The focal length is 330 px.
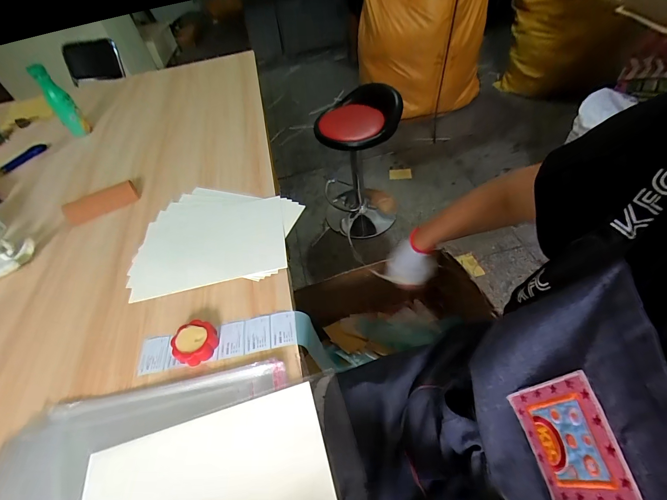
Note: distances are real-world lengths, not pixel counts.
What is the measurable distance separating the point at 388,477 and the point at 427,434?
0.314 feet

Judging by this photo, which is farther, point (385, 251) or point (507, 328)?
point (385, 251)

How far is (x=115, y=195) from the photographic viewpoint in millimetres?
770

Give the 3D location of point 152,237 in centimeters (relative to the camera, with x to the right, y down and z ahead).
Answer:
(-38.8, -2.6, 70.3)

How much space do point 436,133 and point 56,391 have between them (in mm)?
2209

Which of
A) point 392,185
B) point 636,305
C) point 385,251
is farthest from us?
point 392,185

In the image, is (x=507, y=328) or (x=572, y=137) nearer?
(x=507, y=328)

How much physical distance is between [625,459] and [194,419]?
1.461ft

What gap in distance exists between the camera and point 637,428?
198 millimetres

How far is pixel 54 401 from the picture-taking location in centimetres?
48.9

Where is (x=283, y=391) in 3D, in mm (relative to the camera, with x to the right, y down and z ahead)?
(-68, 194, 448)

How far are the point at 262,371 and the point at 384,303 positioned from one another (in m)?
0.74

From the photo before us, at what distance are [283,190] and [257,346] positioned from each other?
1787 mm

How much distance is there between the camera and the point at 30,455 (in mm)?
434

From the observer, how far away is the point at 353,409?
50.4 cm

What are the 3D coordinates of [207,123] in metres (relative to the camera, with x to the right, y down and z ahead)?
(-0.401, -0.403, 1.043)

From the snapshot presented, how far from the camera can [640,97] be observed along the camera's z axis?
1383 millimetres

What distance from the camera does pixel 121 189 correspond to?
773mm

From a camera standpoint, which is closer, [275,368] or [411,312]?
[275,368]

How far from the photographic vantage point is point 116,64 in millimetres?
1608

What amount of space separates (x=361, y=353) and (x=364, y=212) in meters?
0.86

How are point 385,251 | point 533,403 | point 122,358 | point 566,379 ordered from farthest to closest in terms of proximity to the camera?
point 385,251, point 122,358, point 533,403, point 566,379

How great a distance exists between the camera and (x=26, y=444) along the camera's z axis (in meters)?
0.44
